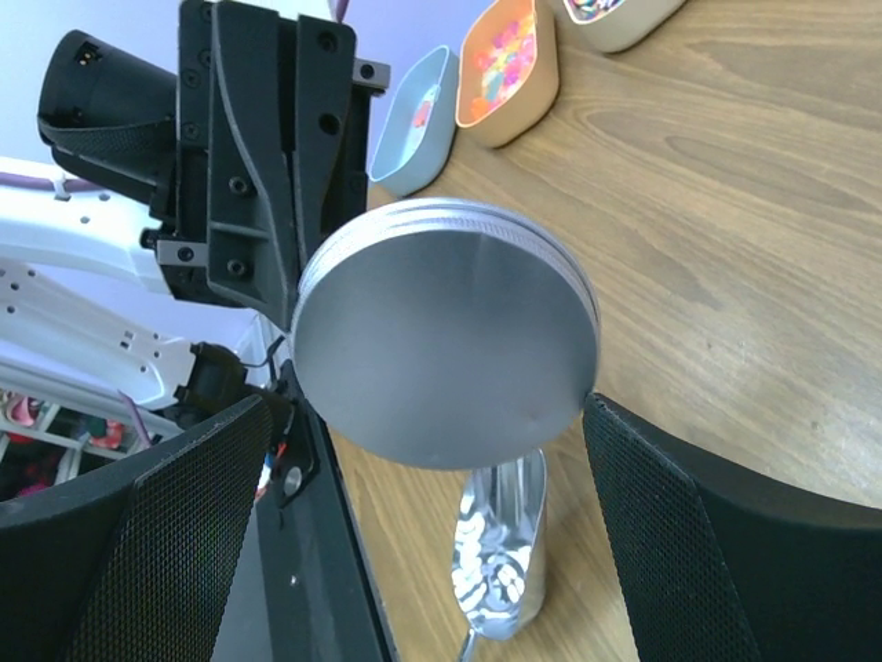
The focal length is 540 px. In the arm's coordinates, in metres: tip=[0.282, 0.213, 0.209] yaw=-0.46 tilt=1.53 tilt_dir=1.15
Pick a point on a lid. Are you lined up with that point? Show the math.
Lid: at (441, 345)
Going straight down, the gripper lands at: (422, 405)
Gap right in the image: about 0.018 m
Gap up in the image: about 0.006 m
Image right, in the arm's axes = (cos(yaw), sin(yaw)) = (cos(-0.46), sin(-0.46)) = (0.896, -0.444)
Image up, in the arm's axes = (-sin(yaw), cos(yaw)) = (0.444, 0.896)
Move = gap right * image right + gap up * image up = 0.018 * (0.896, -0.444) + 0.006 * (0.444, 0.896) = (0.019, -0.003) m
Goal = tip + move = (0.282, 0.213) + (0.019, -0.003) = (0.301, 0.210) m
Length of the move = sqrt(0.019^2 + (-0.003)^2) = 0.019 m
Lined up (within 0.02 m)? 0.019 < 0.02, so yes
